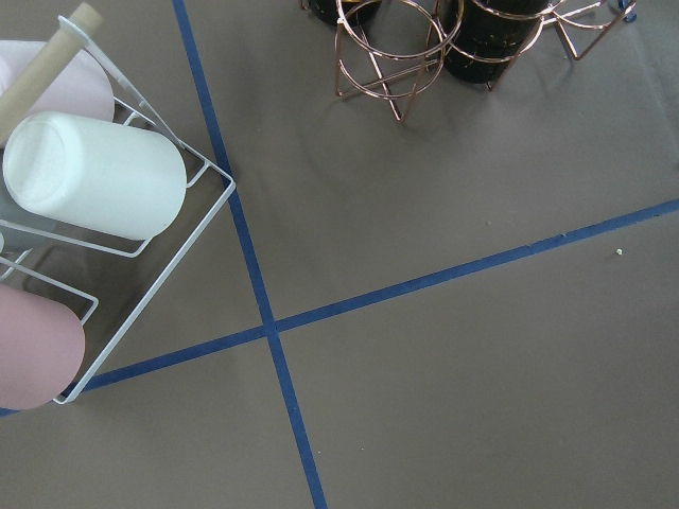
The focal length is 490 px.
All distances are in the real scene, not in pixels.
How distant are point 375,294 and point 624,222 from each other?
0.23m

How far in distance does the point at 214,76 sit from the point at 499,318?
333 millimetres

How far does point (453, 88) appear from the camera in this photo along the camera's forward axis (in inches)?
17.83

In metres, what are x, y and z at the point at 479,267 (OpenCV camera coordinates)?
(0.122, 0.009, 0.433)

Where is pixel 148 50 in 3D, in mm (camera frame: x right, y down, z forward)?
(-175, -189, 449)

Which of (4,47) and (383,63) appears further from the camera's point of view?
(383,63)

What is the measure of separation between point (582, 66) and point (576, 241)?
0.17m

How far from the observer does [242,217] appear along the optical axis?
433 mm

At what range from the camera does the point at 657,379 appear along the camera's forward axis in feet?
1.39

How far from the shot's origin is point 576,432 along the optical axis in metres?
0.42

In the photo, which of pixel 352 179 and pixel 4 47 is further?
pixel 352 179

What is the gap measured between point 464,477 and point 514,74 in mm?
360

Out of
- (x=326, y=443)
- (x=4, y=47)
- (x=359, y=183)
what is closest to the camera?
(x=4, y=47)

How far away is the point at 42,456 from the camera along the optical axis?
0.40 meters

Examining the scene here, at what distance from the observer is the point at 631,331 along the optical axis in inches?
16.89

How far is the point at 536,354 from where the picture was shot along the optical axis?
0.42 metres

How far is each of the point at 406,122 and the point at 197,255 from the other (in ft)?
0.72

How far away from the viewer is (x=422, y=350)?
0.42 m

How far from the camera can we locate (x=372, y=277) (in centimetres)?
42.9

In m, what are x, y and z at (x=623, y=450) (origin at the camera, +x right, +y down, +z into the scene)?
(0.240, 0.163, 0.416)

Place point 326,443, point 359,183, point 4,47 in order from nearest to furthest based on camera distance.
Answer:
point 4,47 < point 326,443 < point 359,183

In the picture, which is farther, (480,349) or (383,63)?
(383,63)

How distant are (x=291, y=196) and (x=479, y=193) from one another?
167 mm
